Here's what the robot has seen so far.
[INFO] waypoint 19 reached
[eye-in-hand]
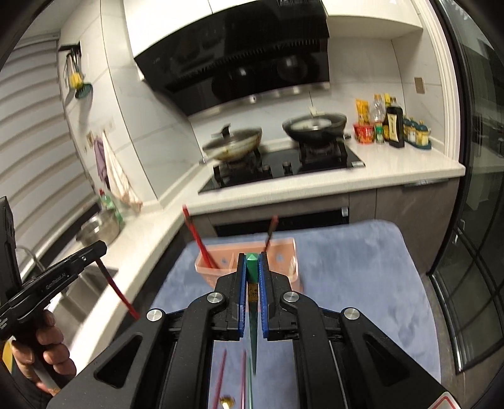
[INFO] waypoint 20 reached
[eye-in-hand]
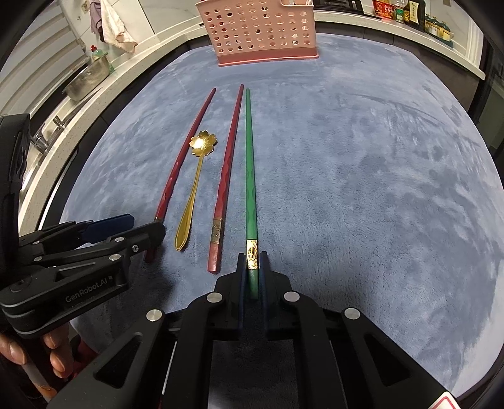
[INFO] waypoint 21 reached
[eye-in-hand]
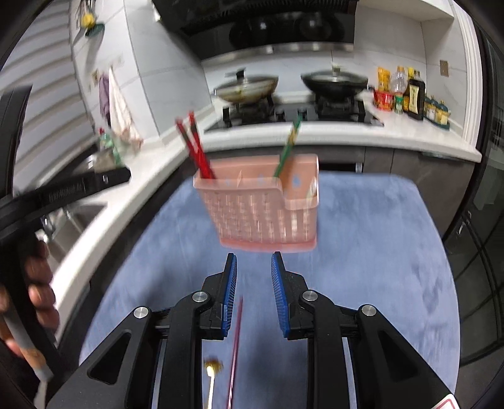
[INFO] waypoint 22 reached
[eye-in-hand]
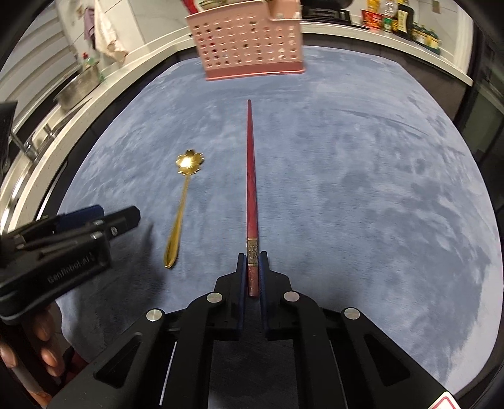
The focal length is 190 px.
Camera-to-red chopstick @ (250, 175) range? Around 0.169 m
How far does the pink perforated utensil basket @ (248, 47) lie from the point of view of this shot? Around 0.237 m
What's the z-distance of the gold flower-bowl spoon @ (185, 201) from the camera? Around 0.173 m
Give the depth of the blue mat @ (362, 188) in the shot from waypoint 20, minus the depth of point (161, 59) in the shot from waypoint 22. -0.354 m
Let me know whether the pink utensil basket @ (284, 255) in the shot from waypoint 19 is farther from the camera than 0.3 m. Yes
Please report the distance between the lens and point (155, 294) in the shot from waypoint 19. Around 0.579 m
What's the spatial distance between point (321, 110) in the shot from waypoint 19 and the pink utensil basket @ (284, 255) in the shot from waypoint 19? Around 1.017 m
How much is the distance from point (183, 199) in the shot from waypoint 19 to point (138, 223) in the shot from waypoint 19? Around 0.257 m
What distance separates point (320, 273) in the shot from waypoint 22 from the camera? Around 0.124 m
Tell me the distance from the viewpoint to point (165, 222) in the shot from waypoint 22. Around 0.166 m
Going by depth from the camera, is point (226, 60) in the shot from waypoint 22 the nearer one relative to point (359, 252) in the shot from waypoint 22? No
